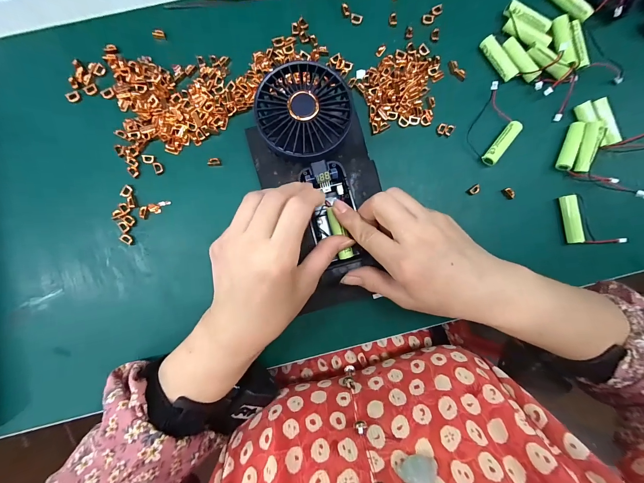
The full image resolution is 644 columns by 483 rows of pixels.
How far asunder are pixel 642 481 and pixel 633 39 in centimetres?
43.9

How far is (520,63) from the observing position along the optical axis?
1.003 feet

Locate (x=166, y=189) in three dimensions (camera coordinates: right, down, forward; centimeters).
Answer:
(-16.0, -5.3, 29.4)

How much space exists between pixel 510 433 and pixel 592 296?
13.7 cm

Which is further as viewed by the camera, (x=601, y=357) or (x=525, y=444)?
(x=601, y=357)

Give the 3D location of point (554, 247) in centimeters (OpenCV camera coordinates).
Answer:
(25.2, 0.6, 31.0)

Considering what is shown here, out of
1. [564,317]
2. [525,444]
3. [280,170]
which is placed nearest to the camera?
[525,444]

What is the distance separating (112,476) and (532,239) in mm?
422

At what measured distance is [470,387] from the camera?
0.226 meters

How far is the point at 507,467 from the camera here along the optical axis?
0.596 ft

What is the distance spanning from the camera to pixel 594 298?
23.9 centimetres

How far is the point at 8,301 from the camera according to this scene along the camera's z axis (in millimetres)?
286

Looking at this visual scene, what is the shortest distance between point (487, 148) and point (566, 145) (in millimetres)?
86

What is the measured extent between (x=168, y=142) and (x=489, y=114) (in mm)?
340

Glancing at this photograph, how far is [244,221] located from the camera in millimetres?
208

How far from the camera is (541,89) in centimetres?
30.6

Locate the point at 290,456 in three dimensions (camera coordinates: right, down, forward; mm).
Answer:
(-22, 154, 204)

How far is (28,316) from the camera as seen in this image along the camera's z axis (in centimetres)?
28.4

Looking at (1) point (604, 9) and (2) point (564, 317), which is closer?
(2) point (564, 317)

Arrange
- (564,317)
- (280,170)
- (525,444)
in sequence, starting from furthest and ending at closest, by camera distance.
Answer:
(280,170) → (564,317) → (525,444)

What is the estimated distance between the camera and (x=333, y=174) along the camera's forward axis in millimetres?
264

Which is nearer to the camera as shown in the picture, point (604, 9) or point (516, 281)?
point (516, 281)

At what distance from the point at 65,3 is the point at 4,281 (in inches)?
11.39
